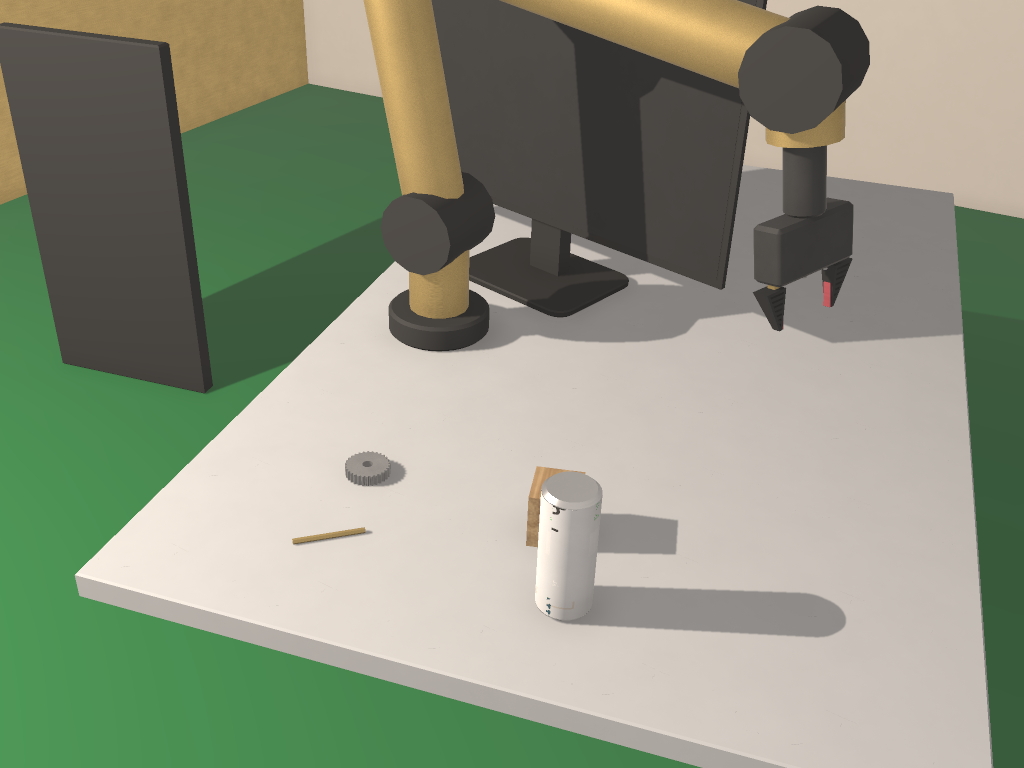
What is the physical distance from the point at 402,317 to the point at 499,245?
32.0 centimetres

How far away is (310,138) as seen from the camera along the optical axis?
4011mm

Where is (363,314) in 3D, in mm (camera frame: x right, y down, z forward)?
(-203, -95, 1485)

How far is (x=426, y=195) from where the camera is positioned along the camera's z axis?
1.32 meters

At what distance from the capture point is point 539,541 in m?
0.96

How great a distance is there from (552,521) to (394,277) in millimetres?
742

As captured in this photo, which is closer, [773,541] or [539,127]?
[773,541]

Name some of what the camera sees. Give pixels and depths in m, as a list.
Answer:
- gear [367, 468]: 1.158 m
- monitor [589, 153]: 1.448 m

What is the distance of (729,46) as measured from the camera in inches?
42.09

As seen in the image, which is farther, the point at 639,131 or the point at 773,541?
the point at 639,131

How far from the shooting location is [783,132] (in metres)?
1.06

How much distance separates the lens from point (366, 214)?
340.7cm

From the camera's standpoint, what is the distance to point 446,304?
1399mm

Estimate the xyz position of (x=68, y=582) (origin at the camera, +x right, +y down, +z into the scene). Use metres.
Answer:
(-0.784, 0.351, 1.922)

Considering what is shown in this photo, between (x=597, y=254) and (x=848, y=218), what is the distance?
22.35 inches

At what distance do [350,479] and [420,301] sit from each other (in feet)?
1.08

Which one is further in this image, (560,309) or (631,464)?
(560,309)

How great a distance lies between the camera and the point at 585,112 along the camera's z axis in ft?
4.68
